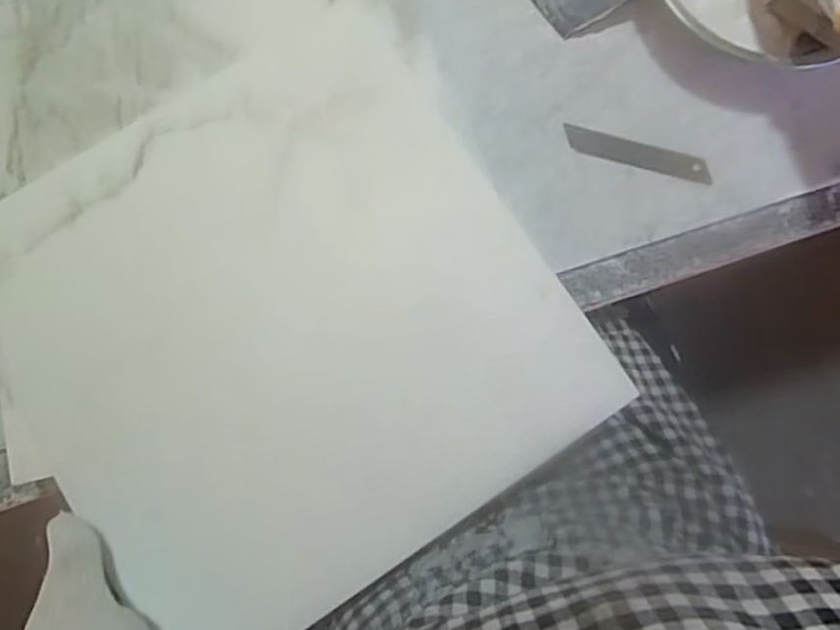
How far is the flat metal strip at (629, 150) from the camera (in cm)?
46.3
